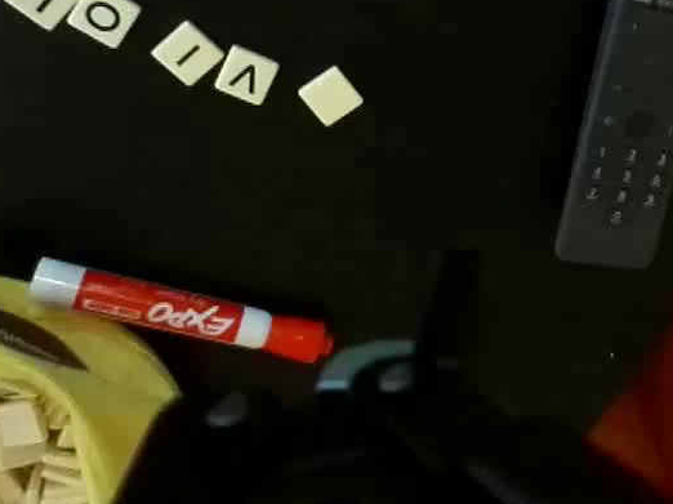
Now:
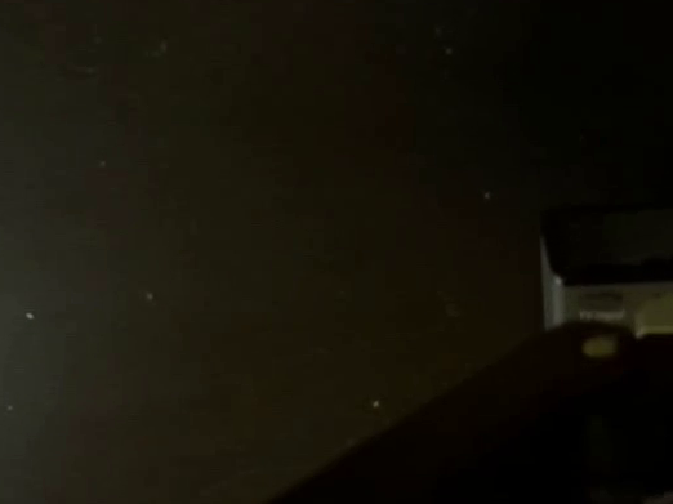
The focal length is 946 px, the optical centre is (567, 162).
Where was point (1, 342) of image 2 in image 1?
out of view
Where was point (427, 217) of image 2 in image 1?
out of view
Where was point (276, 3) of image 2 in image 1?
out of view
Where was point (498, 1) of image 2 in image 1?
out of view
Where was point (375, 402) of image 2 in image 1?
out of view
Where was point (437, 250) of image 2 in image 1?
out of view
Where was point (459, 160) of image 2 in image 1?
out of view
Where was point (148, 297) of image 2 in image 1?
out of view
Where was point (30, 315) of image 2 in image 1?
out of view
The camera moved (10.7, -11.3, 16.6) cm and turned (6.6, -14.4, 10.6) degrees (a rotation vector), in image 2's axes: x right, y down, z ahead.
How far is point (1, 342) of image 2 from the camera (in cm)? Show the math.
In image 1: out of view, so can't triangulate
Depth by eye ≈ 19.8 cm
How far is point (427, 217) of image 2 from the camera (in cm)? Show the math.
In image 1: out of view, so can't triangulate
Depth by eye ≈ 19.4 cm
